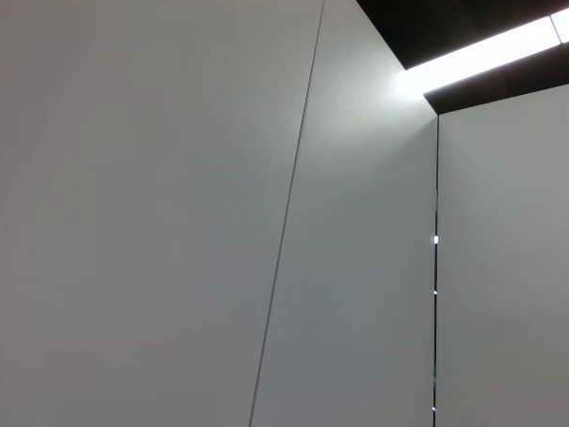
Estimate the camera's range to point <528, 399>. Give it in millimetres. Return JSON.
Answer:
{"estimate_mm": 916}
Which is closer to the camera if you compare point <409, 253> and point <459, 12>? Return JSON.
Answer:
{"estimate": "point <409, 253>"}
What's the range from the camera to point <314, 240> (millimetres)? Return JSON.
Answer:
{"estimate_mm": 743}
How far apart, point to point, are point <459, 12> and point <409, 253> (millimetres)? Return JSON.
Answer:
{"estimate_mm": 2184}
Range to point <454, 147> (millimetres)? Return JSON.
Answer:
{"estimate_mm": 1236}
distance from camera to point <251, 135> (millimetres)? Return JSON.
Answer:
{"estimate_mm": 653}
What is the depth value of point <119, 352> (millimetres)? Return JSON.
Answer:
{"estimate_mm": 458}
